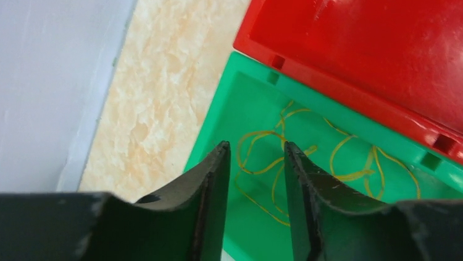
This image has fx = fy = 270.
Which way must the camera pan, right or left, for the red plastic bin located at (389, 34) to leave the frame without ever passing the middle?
left
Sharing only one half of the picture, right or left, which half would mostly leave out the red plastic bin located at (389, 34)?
left
